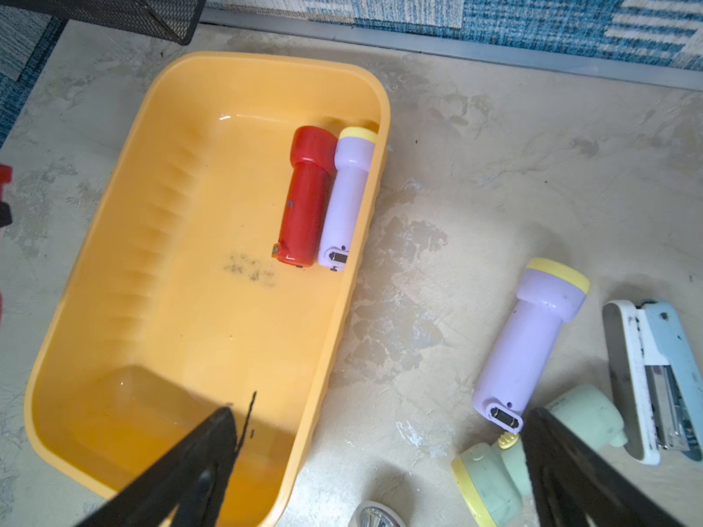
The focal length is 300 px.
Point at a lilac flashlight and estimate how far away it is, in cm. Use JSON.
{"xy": [551, 287], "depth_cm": 21.7}
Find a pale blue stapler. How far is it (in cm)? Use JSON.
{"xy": [660, 397], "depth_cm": 21.0}
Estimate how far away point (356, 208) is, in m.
0.277
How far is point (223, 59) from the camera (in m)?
0.292
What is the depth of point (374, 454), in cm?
25.8
